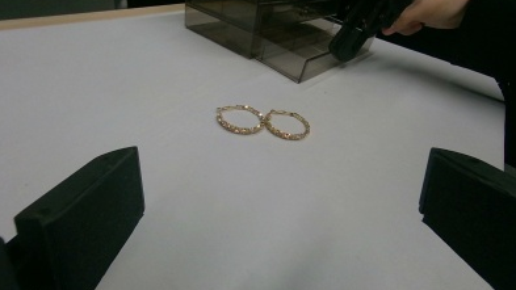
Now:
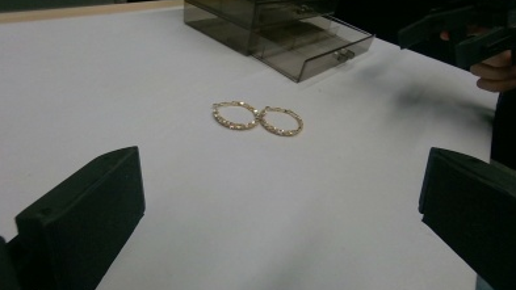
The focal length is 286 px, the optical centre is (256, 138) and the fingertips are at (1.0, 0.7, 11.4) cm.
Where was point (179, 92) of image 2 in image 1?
[181, 96]
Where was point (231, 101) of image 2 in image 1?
[235, 105]
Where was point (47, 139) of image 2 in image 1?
[46, 146]
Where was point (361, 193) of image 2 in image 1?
[370, 198]
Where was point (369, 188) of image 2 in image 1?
[378, 192]
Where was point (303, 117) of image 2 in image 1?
[309, 121]
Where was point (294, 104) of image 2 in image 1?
[300, 107]
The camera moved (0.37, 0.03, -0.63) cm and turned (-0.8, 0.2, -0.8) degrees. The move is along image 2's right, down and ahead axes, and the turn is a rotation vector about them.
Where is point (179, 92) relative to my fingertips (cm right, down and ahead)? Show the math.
In image 1: (181, 96)
Lens distortion: small
Without the rotation = (181, 96) rotated by (0.8, -0.2, 0.8) degrees = (180, 91)
Disparity in x = 180 − 179 = 1 px, too small to triangulate
Estimated depth ≈ 28.7 cm
Right of the camera = (x − centre x) × depth ÷ focal length = (179 − 256) × 28.7 ÷ 286 = -7.7 cm
Down from the camera = (y − centre y) × depth ÷ focal length = (92 − 138) × 28.7 ÷ 286 = -4.6 cm
Offset = (right, down, depth) − fingertips = (-7.7, -4.6, 28.7) − (1.0, 0.7, 11.4) = (-8.7, -5.3, 17.3) cm
Is that point where the fingertips would close? no
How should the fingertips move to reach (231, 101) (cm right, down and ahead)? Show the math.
In image 1: (235, 105)
Lens distortion: small
Without the rotation = (235, 105) rotated by (0.8, -0.2, 0.8) degrees = (234, 101)
Disparity in x = 234 − 231 = 3 px, too small to triangulate
Estimated depth ≈ 29.3 cm
Right of the camera = (x − centre x) × depth ÷ focal length = (231 − 256) × 29.3 ÷ 286 = -2.6 cm
Down from the camera = (y − centre y) × depth ÷ focal length = (101 − 138) × 29.3 ÷ 286 = -3.8 cm
Offset = (right, down, depth) − fingertips = (-2.6, -3.8, 29.3) − (1.0, 0.7, 11.4) = (-3.6, -4.5, 17.9) cm
Is that point where the fingertips would close? no
